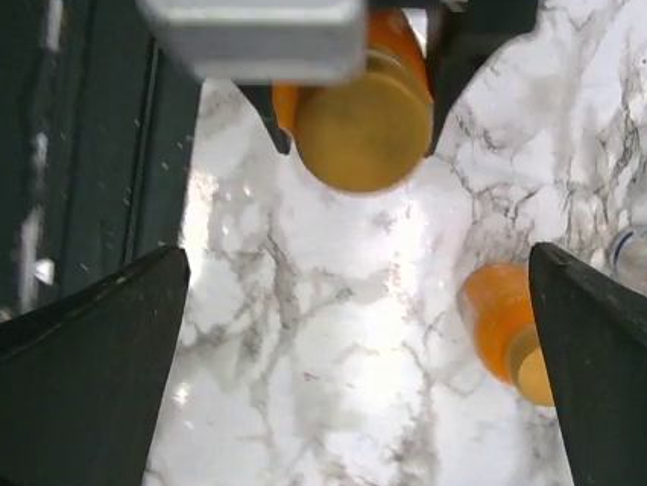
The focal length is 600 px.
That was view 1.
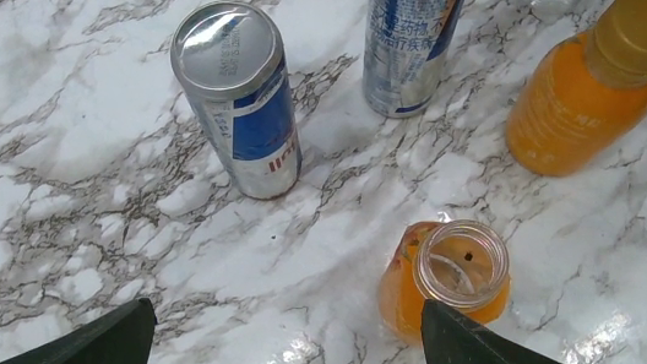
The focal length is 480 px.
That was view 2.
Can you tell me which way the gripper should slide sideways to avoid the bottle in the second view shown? left
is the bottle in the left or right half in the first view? right
